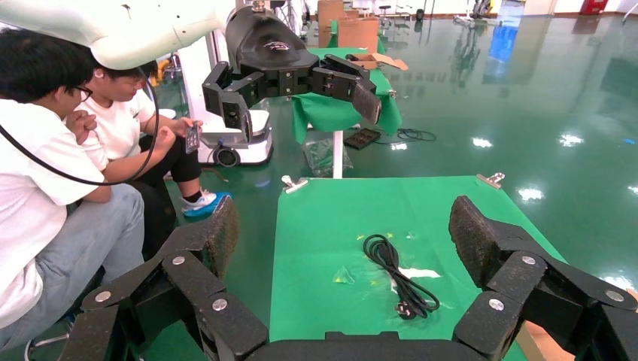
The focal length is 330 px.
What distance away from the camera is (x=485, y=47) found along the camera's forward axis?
15.215 ft

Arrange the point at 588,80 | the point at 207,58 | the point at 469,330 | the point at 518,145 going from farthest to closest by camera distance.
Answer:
1. the point at 588,80
2. the point at 518,145
3. the point at 207,58
4. the point at 469,330

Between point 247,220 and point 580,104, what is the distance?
3.337 metres

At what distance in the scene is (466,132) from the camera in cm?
268.8

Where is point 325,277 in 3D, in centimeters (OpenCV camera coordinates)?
(0.8, 17.9, 62.8)

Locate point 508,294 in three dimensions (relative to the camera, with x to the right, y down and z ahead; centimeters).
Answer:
(4.7, 2.8, 8.2)

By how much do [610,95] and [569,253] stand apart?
2.766 meters

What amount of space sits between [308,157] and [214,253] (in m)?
2.319

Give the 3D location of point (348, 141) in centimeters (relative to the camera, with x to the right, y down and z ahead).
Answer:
(21.7, -33.3, 258.5)

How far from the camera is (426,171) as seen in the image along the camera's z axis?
7.374 feet

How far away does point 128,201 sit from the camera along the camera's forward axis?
39.99 inches

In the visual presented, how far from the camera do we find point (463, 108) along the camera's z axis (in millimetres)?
3085

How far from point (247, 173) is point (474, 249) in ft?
7.578

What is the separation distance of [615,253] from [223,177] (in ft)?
7.506

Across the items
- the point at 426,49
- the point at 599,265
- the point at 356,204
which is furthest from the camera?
the point at 426,49

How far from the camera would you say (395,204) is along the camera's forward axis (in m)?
0.816

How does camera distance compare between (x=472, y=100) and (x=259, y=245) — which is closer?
(x=259, y=245)

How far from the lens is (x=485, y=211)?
31.02 inches

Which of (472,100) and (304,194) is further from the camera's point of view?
(472,100)

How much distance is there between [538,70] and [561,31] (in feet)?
6.880

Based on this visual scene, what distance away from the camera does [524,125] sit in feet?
9.150

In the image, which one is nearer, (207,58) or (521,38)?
(207,58)

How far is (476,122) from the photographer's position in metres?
2.841
